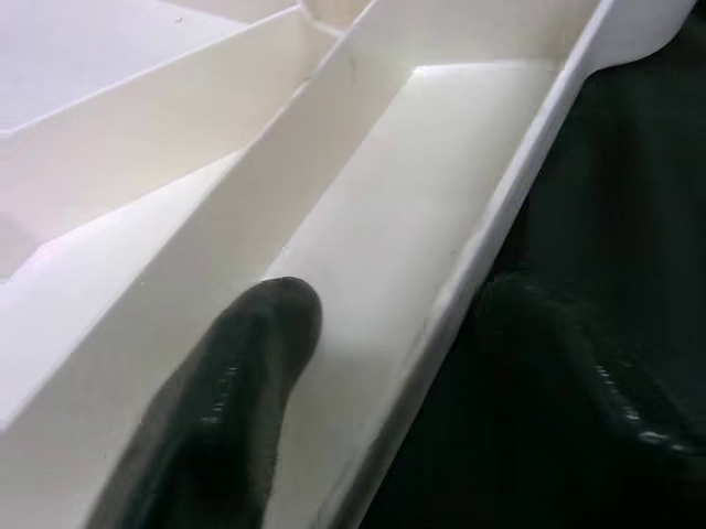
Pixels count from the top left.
Input: From the camera's point of view, is pixel <231, 64> more than 7 centimetres away? Reply YES or NO.
Output: YES
Input: How far back from the lens is pixel <556, 338> (centimetres)? Number only.
Output: 7.0
Input: Where along the depth axis is pixel <95, 194>, counting from the camera (centimetres)? Number only.
Output: 17.3
Input: Which sits further from the lens, pixel <60, 195> or pixel <618, 392>?
Output: pixel <60, 195>
Input: Report the depth value at pixel <324, 504>. Report lengths in centimetres. Number only.
Output: 7.0
